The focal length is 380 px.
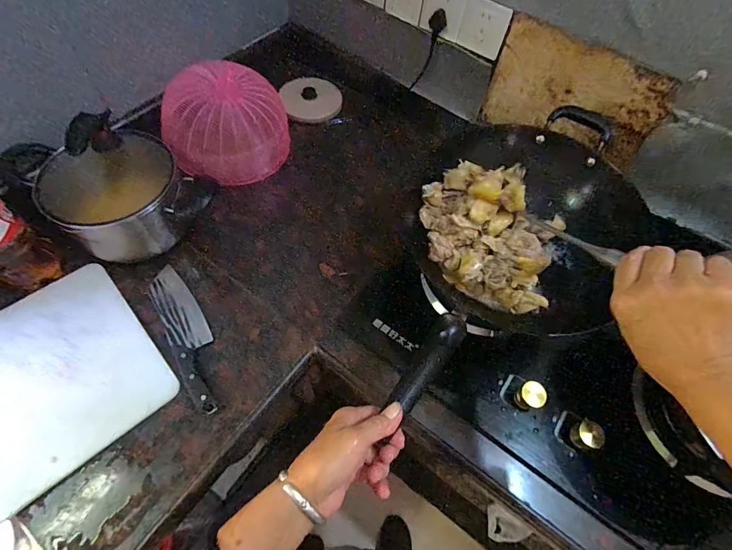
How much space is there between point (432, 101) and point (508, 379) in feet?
1.961

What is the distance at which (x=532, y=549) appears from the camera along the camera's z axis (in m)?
1.075

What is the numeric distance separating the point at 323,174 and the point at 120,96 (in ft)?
1.457

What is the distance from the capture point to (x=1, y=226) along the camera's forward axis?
0.537 metres

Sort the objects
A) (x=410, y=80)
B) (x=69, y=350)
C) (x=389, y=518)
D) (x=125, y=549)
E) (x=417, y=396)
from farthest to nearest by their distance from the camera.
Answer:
(x=389, y=518) > (x=410, y=80) > (x=69, y=350) > (x=125, y=549) > (x=417, y=396)

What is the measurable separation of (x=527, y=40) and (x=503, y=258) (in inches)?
15.56

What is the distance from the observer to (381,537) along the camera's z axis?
1.130 m

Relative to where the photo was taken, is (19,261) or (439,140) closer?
(19,261)

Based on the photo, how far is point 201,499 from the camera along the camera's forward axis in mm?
517

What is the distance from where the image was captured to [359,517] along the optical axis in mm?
1161

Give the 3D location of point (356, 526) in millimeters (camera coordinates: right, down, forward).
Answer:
(-29, 768, 1152)

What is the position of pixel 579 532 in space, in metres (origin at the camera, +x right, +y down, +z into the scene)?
(0.297, 0.358, 0.523)

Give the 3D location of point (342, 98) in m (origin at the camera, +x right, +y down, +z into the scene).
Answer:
(-0.058, -0.428, 0.913)

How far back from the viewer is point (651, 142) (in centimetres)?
63.6

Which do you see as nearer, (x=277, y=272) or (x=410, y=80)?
(x=277, y=272)

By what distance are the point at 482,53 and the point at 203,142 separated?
550 mm

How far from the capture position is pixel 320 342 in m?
0.625

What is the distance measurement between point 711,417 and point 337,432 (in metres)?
0.300

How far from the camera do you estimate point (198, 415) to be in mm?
549

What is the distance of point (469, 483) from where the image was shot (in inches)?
43.71

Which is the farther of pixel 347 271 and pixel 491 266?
pixel 347 271

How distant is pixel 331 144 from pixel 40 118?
1.773 ft

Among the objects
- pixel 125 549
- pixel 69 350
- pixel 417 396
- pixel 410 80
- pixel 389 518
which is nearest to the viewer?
pixel 417 396
